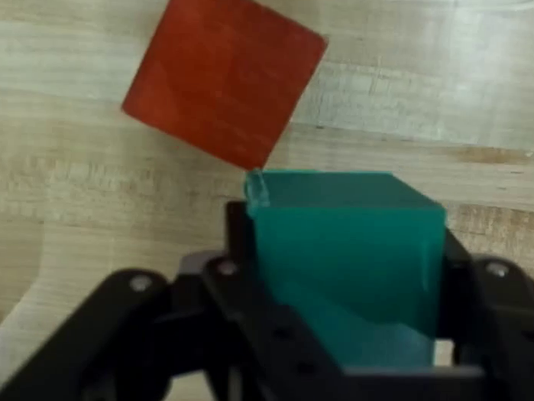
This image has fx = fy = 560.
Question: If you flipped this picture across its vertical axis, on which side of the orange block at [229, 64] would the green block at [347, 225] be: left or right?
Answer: left

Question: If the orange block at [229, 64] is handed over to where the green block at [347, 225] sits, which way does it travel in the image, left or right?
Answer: right

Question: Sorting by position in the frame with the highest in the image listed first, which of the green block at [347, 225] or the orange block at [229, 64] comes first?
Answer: the orange block

